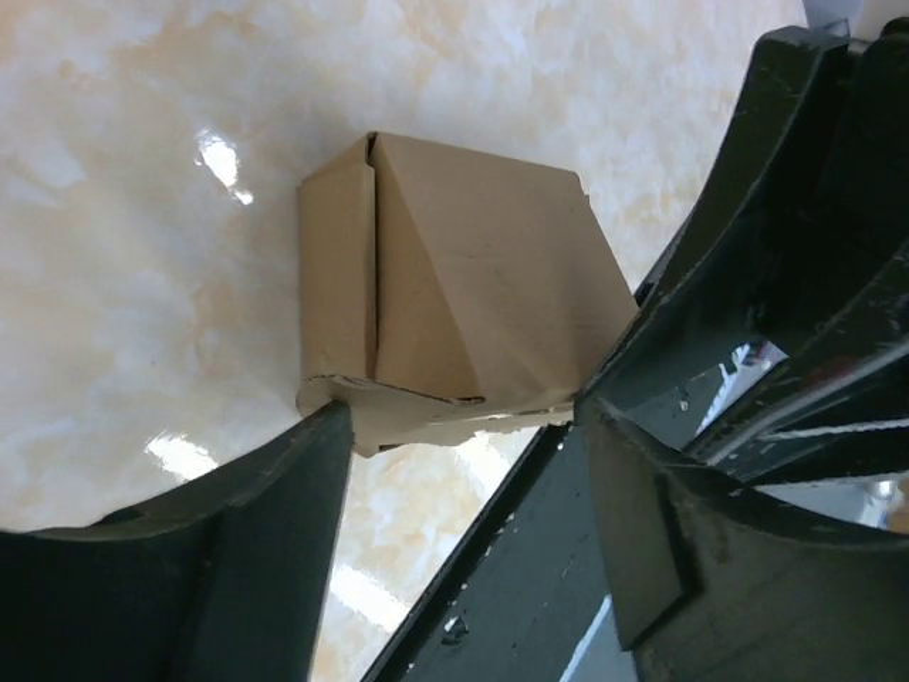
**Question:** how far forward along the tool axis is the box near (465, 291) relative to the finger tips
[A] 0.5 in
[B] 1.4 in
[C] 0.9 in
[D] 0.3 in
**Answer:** [B] 1.4 in

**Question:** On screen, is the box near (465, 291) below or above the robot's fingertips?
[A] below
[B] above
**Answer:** [B] above

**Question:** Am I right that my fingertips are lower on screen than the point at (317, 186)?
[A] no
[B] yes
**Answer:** [B] yes

